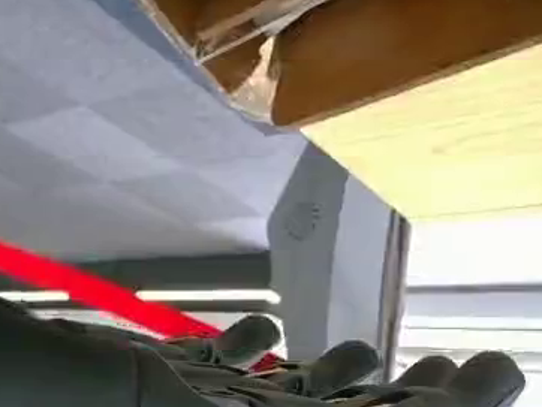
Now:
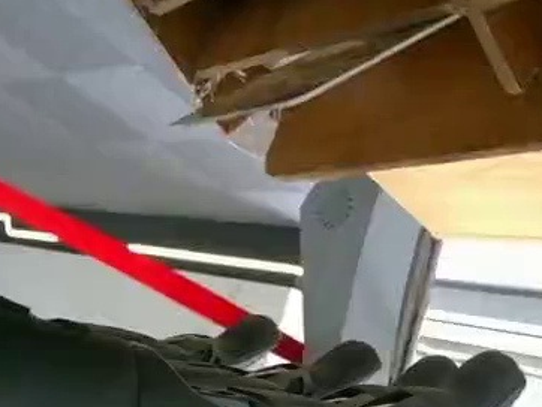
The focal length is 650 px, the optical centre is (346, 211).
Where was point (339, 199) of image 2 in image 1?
[304, 211]
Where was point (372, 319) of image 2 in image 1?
[352, 328]
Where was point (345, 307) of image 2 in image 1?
[324, 318]
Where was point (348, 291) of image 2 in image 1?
[325, 300]
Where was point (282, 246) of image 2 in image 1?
[250, 275]
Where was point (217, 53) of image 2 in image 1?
[216, 12]
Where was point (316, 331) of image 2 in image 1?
[298, 344]
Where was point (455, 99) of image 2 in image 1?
[457, 16]
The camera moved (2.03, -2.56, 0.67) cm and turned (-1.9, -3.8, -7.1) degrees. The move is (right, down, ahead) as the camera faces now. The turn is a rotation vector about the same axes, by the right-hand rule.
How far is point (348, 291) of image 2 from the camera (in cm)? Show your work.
In image 1: (325, 300)
Lens distortion: small
Corrected for the turn = (325, 300) rotated by (1.9, 3.8, 7.1) degrees = (359, 278)
Shift in y = 278 - 291 = -13 px
Pixels from centre = 278 - 211 = 67 px
Depth = (focal length * move down - pixels from centre * move ahead) / shift = (650 * (-2.56) - 67 * 0.67) / (-13) = (-1664 - 44.89) / (-13) = -1708.89 / (-13) = 131.5 cm
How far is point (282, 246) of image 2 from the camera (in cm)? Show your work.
In image 1: (250, 275)
Lens distortion: small
Corrected for the turn = (250, 275) rotated by (1.9, 3.8, 7.1) degrees = (288, 243)
Shift in x = 288 - 282 = 6 px, too small to triangulate
Depth ≈ 364.4 cm
